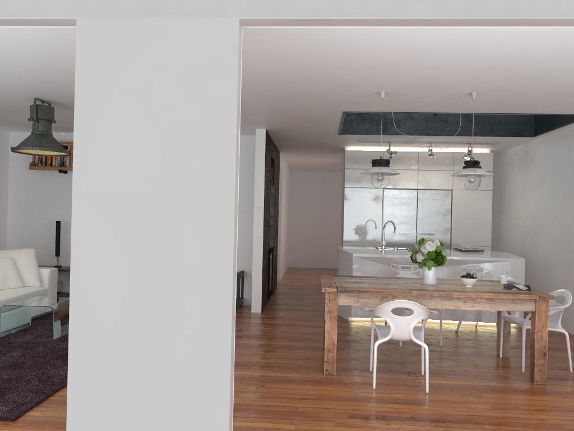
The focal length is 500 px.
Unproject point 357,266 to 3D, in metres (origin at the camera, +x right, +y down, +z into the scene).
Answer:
(0.90, 0.65, 6.33)

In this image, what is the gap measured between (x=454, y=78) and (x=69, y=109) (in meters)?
4.27

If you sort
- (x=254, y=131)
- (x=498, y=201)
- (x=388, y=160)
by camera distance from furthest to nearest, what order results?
(x=498, y=201)
(x=254, y=131)
(x=388, y=160)

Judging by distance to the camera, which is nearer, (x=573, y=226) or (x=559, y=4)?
(x=559, y=4)

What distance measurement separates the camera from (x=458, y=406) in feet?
11.7

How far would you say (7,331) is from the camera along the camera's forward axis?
5.18 meters

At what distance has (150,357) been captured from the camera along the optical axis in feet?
7.78

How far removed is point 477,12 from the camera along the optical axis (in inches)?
93.5

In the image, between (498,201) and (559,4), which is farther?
(498,201)

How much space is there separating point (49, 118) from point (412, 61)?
3.81 m

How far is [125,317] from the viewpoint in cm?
238

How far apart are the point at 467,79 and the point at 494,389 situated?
2522 mm

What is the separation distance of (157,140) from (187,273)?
65cm

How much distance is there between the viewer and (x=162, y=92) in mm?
2370

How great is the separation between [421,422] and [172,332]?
1.87 metres

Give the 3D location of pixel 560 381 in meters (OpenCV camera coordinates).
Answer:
(2.30, 1.39, 4.18)

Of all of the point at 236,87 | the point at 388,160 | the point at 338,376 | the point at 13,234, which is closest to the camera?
the point at 236,87

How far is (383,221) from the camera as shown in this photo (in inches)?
323

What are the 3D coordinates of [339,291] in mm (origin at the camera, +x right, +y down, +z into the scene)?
(439, 636, 4163)

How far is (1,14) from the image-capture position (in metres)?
2.52

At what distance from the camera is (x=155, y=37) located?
2372 mm

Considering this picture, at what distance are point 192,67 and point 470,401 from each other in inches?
120
